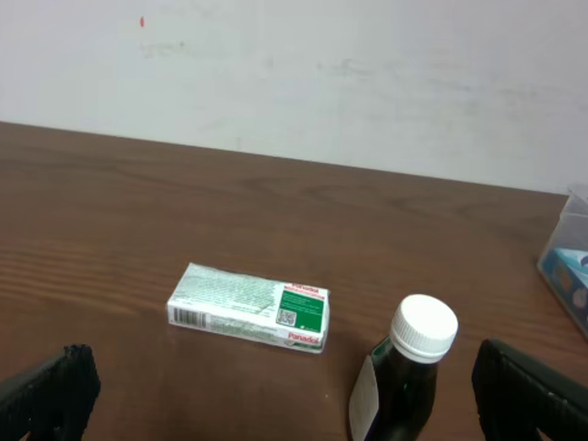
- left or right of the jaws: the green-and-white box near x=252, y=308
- left
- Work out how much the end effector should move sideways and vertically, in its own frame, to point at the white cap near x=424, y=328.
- 7.3 centimetres right / 6.0 centimetres down
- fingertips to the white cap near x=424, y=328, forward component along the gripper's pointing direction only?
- 8.0 centimetres
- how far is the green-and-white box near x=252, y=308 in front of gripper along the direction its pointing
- 17.3 centimetres
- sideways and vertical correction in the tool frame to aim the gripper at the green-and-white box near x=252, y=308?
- 1.8 centimetres left / 12.1 centimetres down
